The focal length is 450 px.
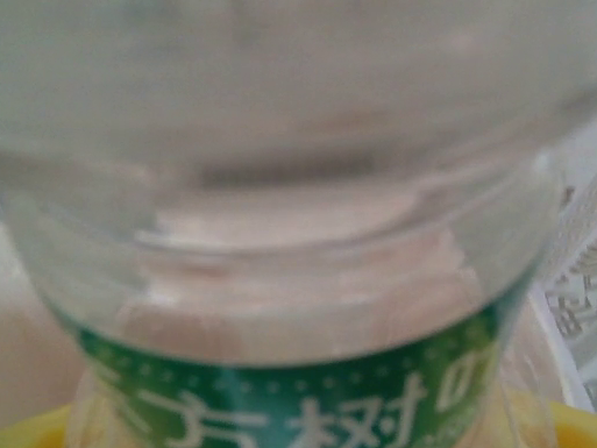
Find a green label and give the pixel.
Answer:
(271,398)

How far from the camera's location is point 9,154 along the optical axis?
13.6 cm

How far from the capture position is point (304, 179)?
13.9cm

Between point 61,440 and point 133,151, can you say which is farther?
point 133,151

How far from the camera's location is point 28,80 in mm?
133

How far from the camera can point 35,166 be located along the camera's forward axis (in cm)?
13.7

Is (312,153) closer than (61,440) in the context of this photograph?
No

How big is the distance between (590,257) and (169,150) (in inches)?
8.26

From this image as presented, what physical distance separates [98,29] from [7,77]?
0.03 m

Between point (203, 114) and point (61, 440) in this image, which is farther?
point (203, 114)

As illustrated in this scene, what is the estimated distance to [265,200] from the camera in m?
0.14

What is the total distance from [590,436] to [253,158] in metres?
0.10

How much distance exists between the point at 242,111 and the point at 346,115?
0.03 m

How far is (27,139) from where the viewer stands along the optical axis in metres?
0.14

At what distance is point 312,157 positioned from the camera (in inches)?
5.48

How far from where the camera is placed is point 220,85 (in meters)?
0.14

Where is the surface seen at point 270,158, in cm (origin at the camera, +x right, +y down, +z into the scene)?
(-0.8, -2.0, 13.9)

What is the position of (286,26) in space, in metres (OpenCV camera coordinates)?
(-0.004, -0.061, 0.140)
